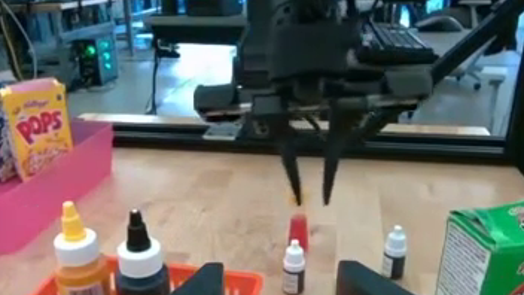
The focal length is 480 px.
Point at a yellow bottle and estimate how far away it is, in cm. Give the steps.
Position in the image: (76, 279)
Edge pixels: (57, 284), (106, 272)
Span in the image = √((106 − 57)² + (284 − 272)²) = 50 px
Real span ≈ 3.2 cm
Depth = focal length × real span ÷ span in the image = 480 × 3.2 ÷ 50 = 30.7 cm
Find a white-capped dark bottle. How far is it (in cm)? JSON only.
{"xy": [295, 274], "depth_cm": 40.3}
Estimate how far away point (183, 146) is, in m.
0.75
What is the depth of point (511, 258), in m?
0.25
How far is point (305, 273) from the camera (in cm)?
44.1
